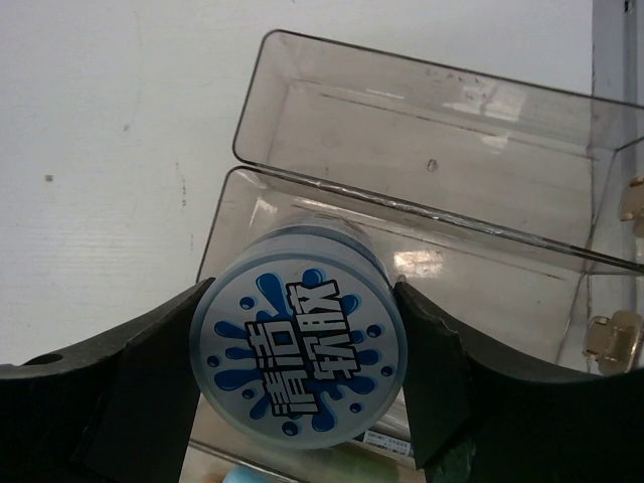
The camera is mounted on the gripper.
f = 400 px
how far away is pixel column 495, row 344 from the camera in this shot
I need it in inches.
around 4 inches
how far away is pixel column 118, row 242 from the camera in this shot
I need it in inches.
around 12 inches
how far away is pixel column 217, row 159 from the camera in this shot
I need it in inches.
around 11 inches
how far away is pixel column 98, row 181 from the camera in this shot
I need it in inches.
around 12 inches
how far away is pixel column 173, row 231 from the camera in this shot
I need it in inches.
around 11 inches
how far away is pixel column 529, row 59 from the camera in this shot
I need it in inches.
around 10 inches
